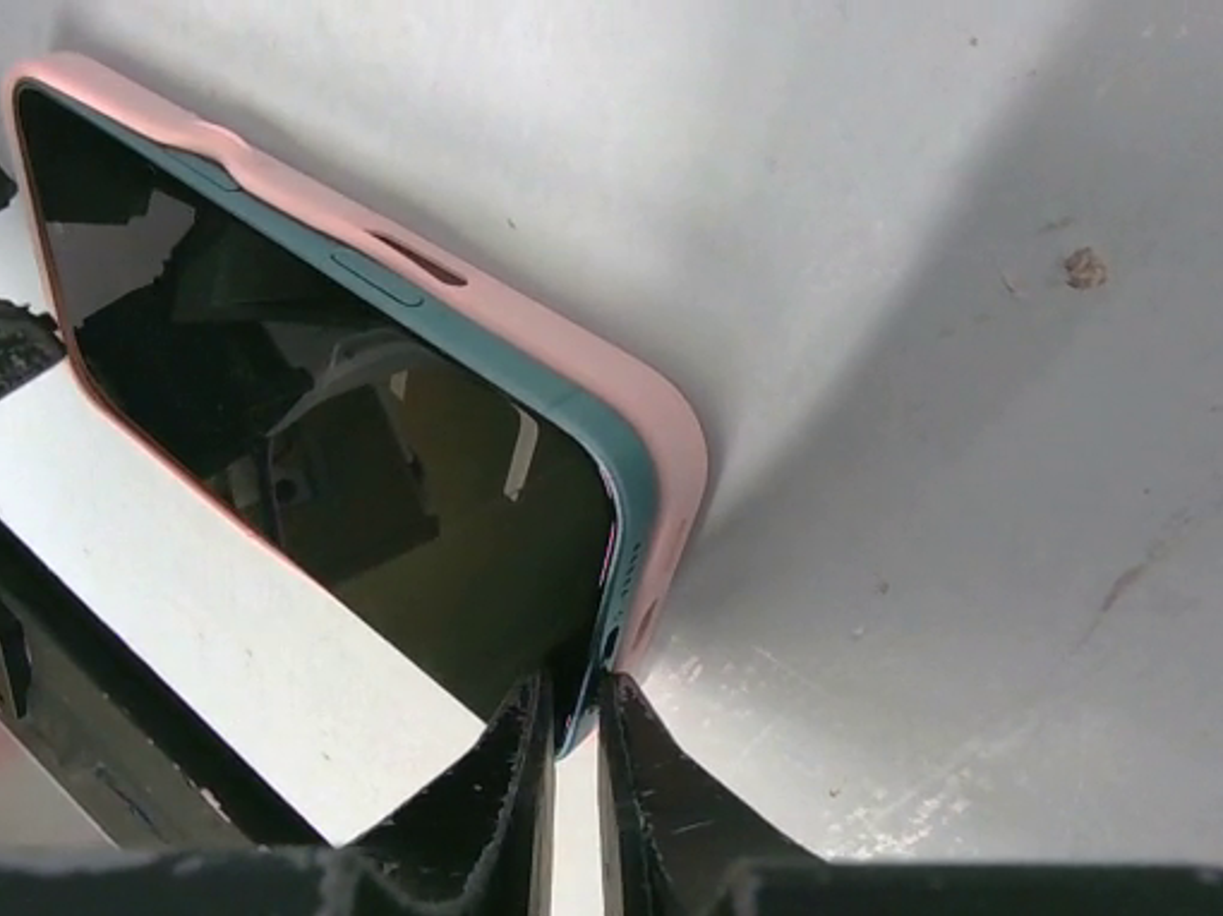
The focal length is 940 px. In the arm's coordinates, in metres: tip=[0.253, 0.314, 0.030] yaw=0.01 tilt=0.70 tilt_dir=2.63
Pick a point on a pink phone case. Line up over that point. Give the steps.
Pink phone case: pixel (562, 346)
Going straight down, the gripper lands at: (581, 685)
Error right in the picture ≈ -0.006 m
Error up in the picture ≈ 0.053 m
Picture right, in the arm's axes = (cos(yaw), sin(yaw)) = (cos(0.01), sin(0.01)) = (1.000, 0.010)
Picture up, in the arm's axes = (-sin(yaw), cos(yaw)) = (-0.010, 1.000)
Move = error right × picture right + error up × picture up = -0.006 × (1.000, 0.010) + 0.053 × (-0.010, 1.000) = (-0.007, 0.053) m
Goal = tip + move = (0.253, 0.314) + (-0.007, 0.053) = (0.246, 0.367) m
Distance to move = √((-0.007)² + 0.053²) = 0.053 m
Already lined up (within 0.02 m)? 0.053 ≥ 0.02, so no
